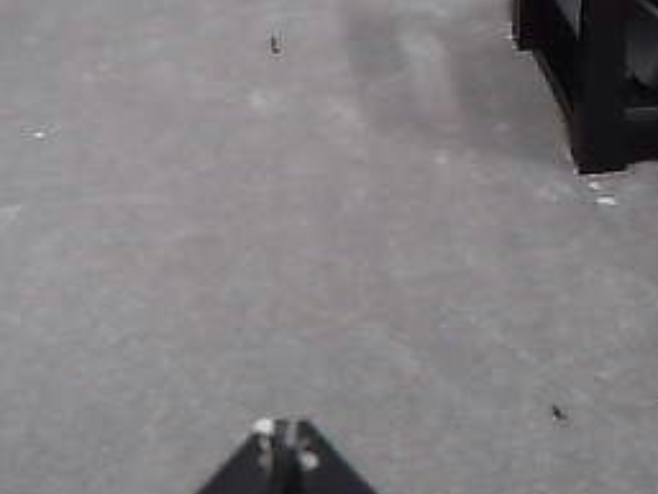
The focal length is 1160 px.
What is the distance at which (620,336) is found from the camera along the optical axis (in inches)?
13.08

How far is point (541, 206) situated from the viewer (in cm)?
39.1

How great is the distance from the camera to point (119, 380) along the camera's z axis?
0.330 meters

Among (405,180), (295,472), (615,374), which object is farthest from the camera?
(405,180)

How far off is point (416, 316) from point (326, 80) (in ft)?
0.545

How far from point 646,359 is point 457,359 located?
0.051m

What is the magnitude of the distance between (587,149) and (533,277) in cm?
7.0

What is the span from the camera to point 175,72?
49.7 centimetres

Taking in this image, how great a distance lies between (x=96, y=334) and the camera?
0.348 meters

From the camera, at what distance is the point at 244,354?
1.104 feet

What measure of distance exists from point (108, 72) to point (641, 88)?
0.225 meters

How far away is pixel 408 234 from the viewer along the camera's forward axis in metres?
0.382

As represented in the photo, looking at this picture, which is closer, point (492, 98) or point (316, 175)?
point (316, 175)

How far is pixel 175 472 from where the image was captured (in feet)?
0.980

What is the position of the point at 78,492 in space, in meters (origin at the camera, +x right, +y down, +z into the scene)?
(-0.064, 0.063, 0.295)

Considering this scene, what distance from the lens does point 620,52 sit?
0.390 m

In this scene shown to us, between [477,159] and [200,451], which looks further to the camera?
[477,159]

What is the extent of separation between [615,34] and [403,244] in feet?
0.326

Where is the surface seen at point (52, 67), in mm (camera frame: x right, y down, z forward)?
(-123, -80, 511)

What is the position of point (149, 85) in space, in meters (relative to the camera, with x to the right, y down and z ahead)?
(-0.076, -0.069, 0.489)

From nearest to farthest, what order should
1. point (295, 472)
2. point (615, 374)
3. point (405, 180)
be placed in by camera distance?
point (295, 472), point (615, 374), point (405, 180)

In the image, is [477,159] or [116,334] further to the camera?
[477,159]

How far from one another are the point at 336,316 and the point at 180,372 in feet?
0.164
